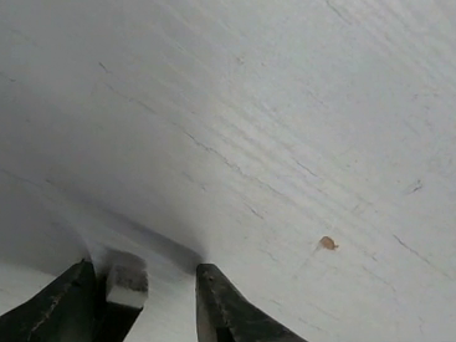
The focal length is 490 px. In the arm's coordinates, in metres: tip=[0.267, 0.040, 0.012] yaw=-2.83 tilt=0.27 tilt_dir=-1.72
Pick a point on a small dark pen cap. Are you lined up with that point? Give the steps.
Small dark pen cap: pixel (126, 285)
Spot straight below the gripper: (143, 273)
Gap right in the image ≈ -0.005 m
Gap up in the image ≈ 0.003 m
Image right, in the arm's axes = (cos(yaw), sin(yaw)) = (cos(-2.83), sin(-2.83)) = (-0.952, -0.307)
Image up, in the arm's axes = (-sin(yaw), cos(yaw)) = (0.307, -0.952)
Move = gap right × image right + gap up × image up = -0.005 × (-0.952, -0.307) + 0.003 × (0.307, -0.952) = (0.006, -0.001) m
Target = tip + move = (0.267, 0.040) + (0.006, -0.001) = (0.273, 0.039) m
Distance to move = √(0.006² + (-0.001)²) = 0.006 m
Lined up (within 0.02 m)? 0.006 < 0.02, so yes
